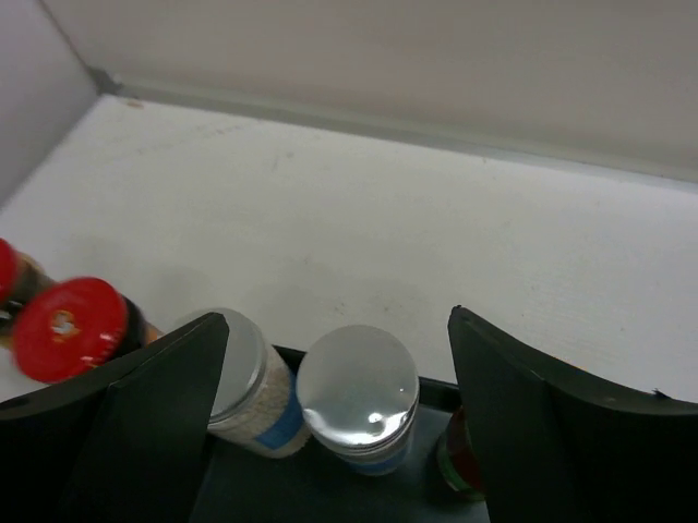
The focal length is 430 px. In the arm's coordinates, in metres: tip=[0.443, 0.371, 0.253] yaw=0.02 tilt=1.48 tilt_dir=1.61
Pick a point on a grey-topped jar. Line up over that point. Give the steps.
Grey-topped jar: pixel (357, 375)
Spot straight below the gripper: (356, 382)
Offset right in the picture ~ 0.000 m
Offset up in the picture ~ 0.003 m
Picture right, in the arm's axes = (cos(yaw), sin(yaw)) = (cos(0.02), sin(0.02)) = (1.000, 0.020)
Picture up, in the arm's axes = (-sin(yaw), cos(yaw)) = (-0.020, 1.000)
Move = offset right * picture right + offset up * picture up = 0.000 * (1.000, 0.020) + 0.003 * (-0.020, 1.000) = (0.000, 0.003) m
Goal = tip + move = (0.443, 0.371) + (0.000, 0.003) = (0.443, 0.374) m
Length of the move = sqrt(0.000**2 + 0.003**2) = 0.003 m
Lined up to begin with (within 0.02 m)? 0.003 < 0.02, so yes
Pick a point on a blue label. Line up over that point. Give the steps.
Blue label: pixel (289, 422)
Spot straight below the gripper: (356, 382)
Offset right in the picture ~ -0.051 m
Offset up in the picture ~ 0.003 m
Picture right, in the arm's axes = (cos(yaw), sin(yaw)) = (cos(0.02), sin(0.02)) = (1.000, 0.020)
Picture up, in the arm's axes = (-sin(yaw), cos(yaw)) = (-0.020, 1.000)
Move = offset right * picture right + offset up * picture up = -0.051 * (1.000, 0.020) + 0.003 * (-0.020, 1.000) = (-0.051, 0.002) m
Goal = tip + move = (0.443, 0.371) + (-0.051, 0.002) = (0.392, 0.373) m
Length of the move = sqrt((-0.051)**2 + 0.002**2) = 0.051 m
Lined up to begin with (within 0.02 m)? 0.051 >= 0.02, so no
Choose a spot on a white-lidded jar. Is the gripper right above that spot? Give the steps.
White-lidded jar: pixel (255, 413)
Spot straight below the gripper: (356, 382)
Offset right in the picture ~ -0.056 m
Offset up in the picture ~ -0.005 m
Picture right, in the arm's axes = (cos(yaw), sin(yaw)) = (cos(0.02), sin(0.02)) = (1.000, 0.020)
Picture up, in the arm's axes = (-sin(yaw), cos(yaw)) = (-0.020, 1.000)
Move = offset right * picture right + offset up * picture up = -0.056 * (1.000, 0.020) + (-0.005) * (-0.020, 1.000) = (-0.056, -0.006) m
Goal = tip + move = (0.443, 0.371) + (-0.056, -0.006) = (0.387, 0.365) m
Length of the move = sqrt((-0.056)**2 + (-0.006)**2) = 0.056 m
Lined up (within 0.02 m)? 0.056 >= 0.02, so no
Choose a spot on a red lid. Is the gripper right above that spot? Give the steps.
Red lid: pixel (71, 327)
Spot straight below the gripper: (356, 382)
Offset right in the picture ~ -0.168 m
Offset up in the picture ~ 0.042 m
Picture right, in the arm's axes = (cos(yaw), sin(yaw)) = (cos(0.02), sin(0.02)) = (1.000, 0.020)
Picture up, in the arm's axes = (-sin(yaw), cos(yaw)) = (-0.020, 1.000)
Move = offset right * picture right + offset up * picture up = -0.168 * (1.000, 0.020) + 0.042 * (-0.020, 1.000) = (-0.169, 0.039) m
Goal = tip + move = (0.443, 0.371) + (-0.169, 0.039) = (0.274, 0.410) m
Length of the move = sqrt((-0.169)**2 + 0.039**2) = 0.173 m
Lined up (within 0.02 m)? 0.173 >= 0.02, so no
